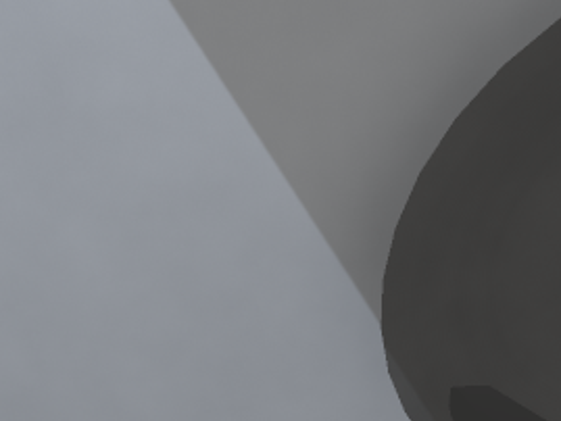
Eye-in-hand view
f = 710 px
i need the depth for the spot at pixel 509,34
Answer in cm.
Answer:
23.3cm
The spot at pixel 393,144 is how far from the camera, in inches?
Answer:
9.6in
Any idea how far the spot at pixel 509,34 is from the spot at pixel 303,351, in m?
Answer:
0.130m
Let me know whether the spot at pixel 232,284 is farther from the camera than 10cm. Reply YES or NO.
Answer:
YES
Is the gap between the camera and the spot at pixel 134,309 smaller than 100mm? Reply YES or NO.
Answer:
NO
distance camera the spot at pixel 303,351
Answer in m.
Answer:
0.272m
